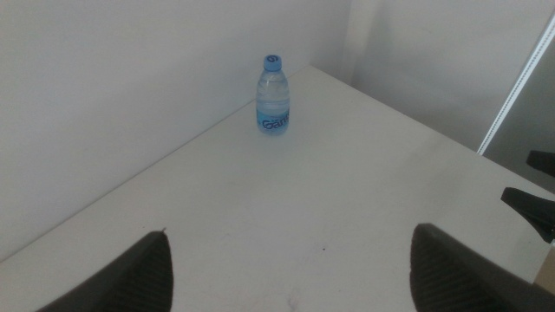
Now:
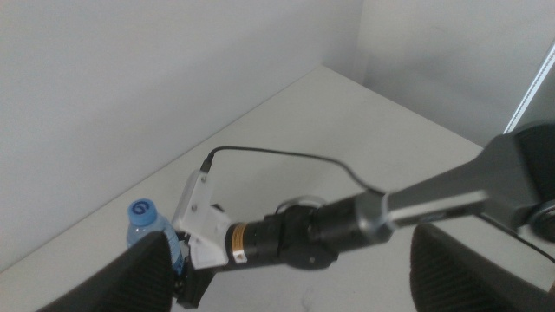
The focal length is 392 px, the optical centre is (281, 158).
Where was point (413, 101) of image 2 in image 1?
[399, 101]
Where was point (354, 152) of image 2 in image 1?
[341, 151]
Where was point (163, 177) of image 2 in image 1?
[150, 176]
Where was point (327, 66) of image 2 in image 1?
[315, 65]
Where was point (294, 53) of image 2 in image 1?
[282, 52]
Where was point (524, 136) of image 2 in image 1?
moved
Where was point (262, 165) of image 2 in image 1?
[249, 164]
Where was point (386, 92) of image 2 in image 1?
[373, 91]
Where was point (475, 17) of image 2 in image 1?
[460, 18]
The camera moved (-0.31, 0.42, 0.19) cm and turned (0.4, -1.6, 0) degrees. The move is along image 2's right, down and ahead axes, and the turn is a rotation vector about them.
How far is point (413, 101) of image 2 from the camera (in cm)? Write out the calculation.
Match in image 1: (399, 101)
Lens distortion: small
Without the rotation = (399, 101) rotated by (-0.4, 1.6, 0) degrees = (411, 103)
Disparity in x = 411 - 413 = -2 px, too small to triangulate
Depth by eye ≈ 103.2 cm
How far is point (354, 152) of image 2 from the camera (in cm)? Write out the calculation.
Match in image 1: (341, 151)
Lens distortion: small
Without the rotation = (341, 151) rotated by (-0.4, 1.6, 0) degrees = (352, 154)
Disparity in x = 352 - 354 = -2 px, too small to triangulate
Depth by eye ≈ 76.2 cm
